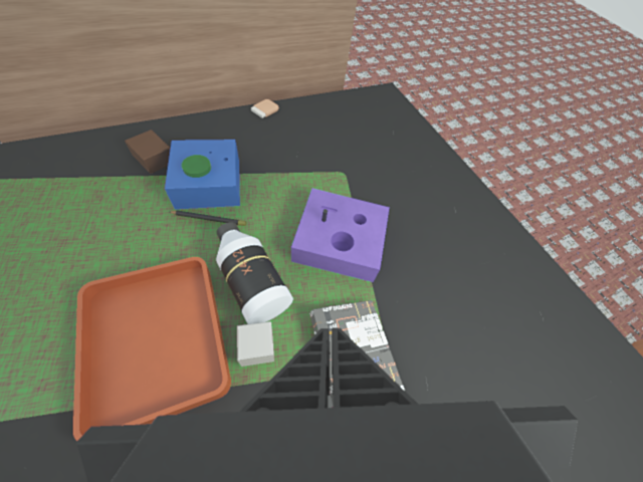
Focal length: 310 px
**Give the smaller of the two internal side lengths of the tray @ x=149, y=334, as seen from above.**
14 cm

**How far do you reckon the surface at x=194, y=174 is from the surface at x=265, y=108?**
25 cm

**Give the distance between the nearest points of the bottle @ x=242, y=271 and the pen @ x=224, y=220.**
3 cm

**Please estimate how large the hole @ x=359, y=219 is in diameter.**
2 cm

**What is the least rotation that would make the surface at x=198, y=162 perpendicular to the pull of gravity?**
0°

